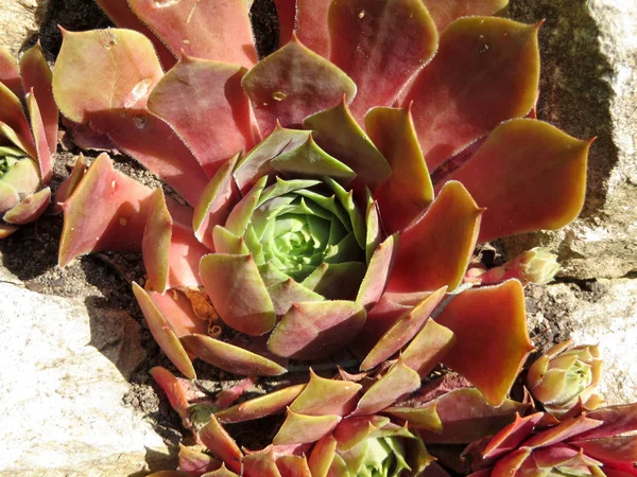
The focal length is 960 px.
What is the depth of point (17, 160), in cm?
22.0
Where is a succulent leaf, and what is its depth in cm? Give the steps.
Pixel: (474, 84)
Edges: (420, 145), (524, 24)
Span in the image = √((524 - 420)² + (145 - 24)²) = 160 px
Real span ≈ 3.5 cm
Depth = focal length × real span / span in the image = 960 × 3.5 / 160 = 21.0 cm
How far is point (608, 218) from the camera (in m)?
0.23
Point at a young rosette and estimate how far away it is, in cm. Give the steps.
Pixel: (566, 377)
Edges: (536, 399), (599, 355)
Span in the image = √((599 - 536)² + (399 - 355)²) = 77 px
Real span ≈ 1.7 cm
Depth = focal length × real span / span in the image = 960 × 1.7 / 77 = 21.2 cm
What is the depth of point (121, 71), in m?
0.21
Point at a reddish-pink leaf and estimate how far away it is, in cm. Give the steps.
Pixel: (123, 101)
Edges: (68, 33), (198, 200)
Span in the image = √((198 - 68)² + (200 - 33)²) = 212 px
Real span ≈ 4.7 cm
Depth = focal length × real span / span in the image = 960 × 4.7 / 212 = 21.3 cm
